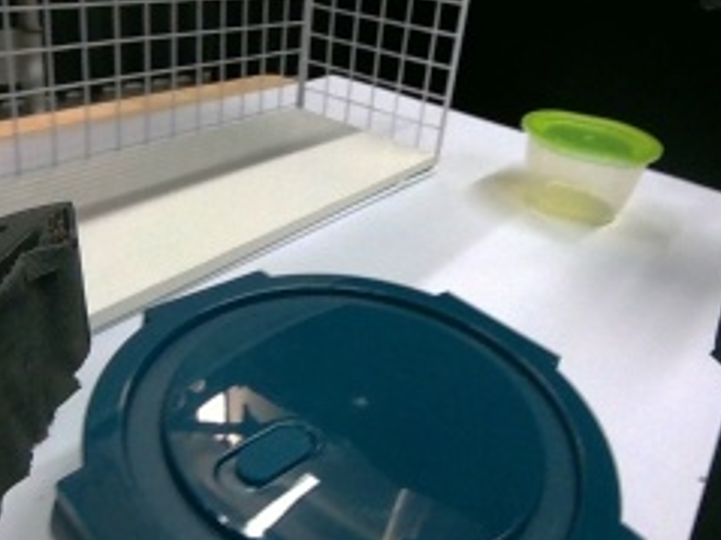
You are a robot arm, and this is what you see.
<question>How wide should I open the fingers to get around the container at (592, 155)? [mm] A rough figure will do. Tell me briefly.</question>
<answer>Approximately 79 mm.</answer>
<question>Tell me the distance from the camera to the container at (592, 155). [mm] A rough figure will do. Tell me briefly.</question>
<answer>464 mm, roughly.</answer>
